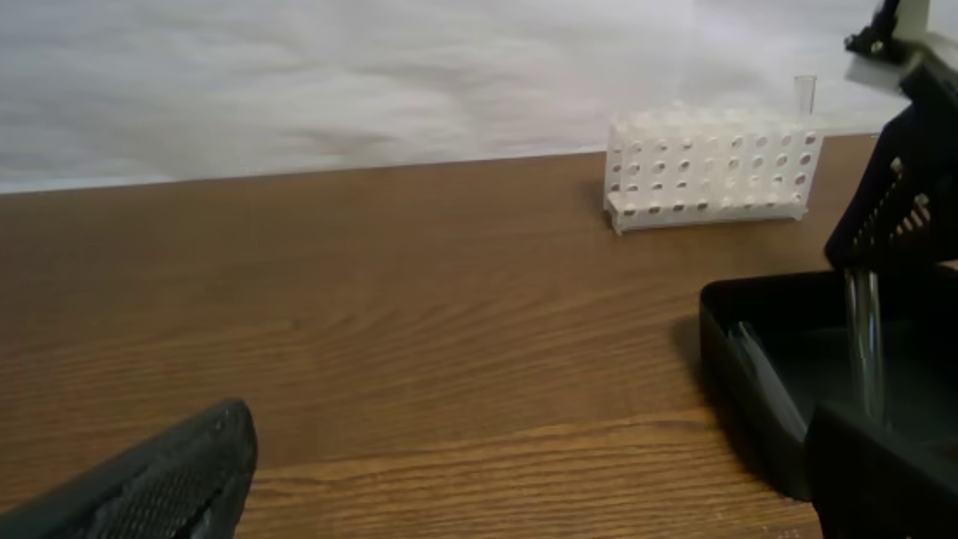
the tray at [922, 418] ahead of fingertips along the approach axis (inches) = 7
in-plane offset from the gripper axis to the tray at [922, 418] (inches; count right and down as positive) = [9, 6]
